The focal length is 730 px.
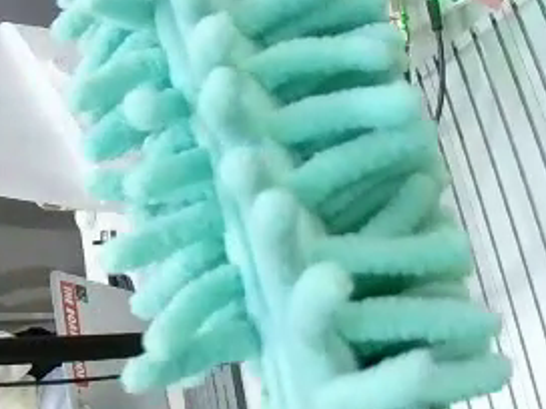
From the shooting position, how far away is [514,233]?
688 mm

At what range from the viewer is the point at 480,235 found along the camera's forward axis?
0.72m

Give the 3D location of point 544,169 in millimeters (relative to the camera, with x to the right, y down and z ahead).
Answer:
(263, -32, 661)

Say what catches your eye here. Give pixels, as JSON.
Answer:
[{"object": "duster", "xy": [235, 93]}]

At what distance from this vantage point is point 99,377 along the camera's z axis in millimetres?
884

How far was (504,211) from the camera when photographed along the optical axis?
700mm

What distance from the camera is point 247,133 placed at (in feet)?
0.36

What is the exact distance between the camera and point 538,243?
666mm

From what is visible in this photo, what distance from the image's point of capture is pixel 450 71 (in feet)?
2.49

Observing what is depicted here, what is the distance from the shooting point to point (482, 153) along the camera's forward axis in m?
0.72

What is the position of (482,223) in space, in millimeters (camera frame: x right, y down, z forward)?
(217, 21, 724)
